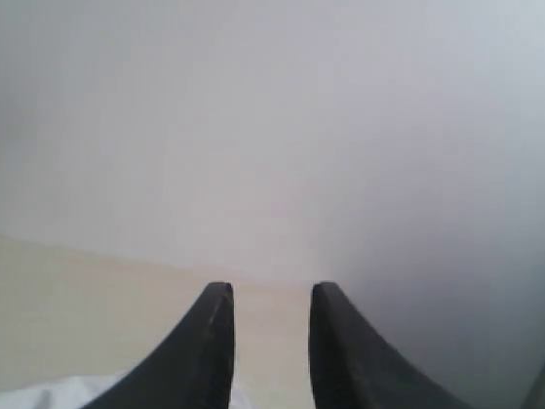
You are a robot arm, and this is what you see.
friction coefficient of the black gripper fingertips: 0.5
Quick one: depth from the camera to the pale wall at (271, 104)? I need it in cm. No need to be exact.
Roughly 68 cm from the viewpoint.
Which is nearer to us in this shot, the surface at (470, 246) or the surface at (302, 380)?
The closer one is the surface at (302, 380).
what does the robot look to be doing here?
It seems to be handling or approaching a white, cloth-like item on a beige surface.
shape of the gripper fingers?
Tapered, narrow at the tips
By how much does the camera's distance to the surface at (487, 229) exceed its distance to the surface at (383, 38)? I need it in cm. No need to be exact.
It's 18 cm farther away.
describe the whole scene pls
Two black gripper fingers point up from the bottom edge, with a bit of something white, probably cloth, low down on the left. Behind them is a blurry beige surface and a plain pale wall. The right side fades into a darker grey area.
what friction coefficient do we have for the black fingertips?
The black fingertips have a friction coefficient of 0.5.
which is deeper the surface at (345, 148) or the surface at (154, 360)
The surface at (345, 148) is the more distant one.
